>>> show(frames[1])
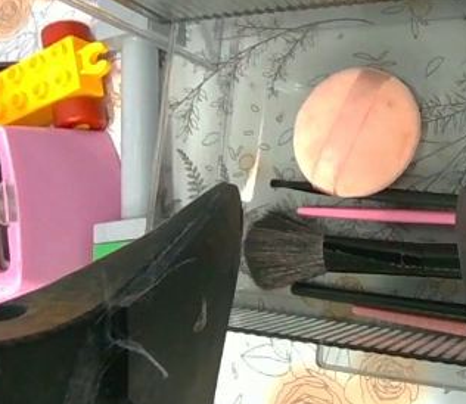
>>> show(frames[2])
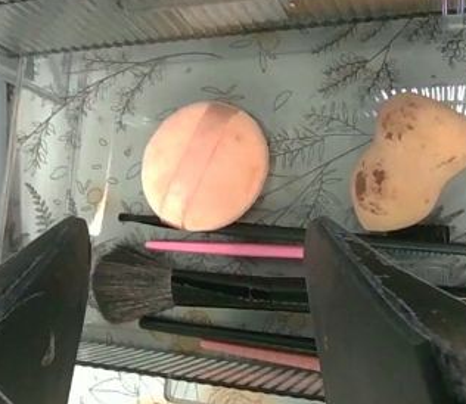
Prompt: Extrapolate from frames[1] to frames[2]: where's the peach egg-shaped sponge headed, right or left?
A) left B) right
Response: A

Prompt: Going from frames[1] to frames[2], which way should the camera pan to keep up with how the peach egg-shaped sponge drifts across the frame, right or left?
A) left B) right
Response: A

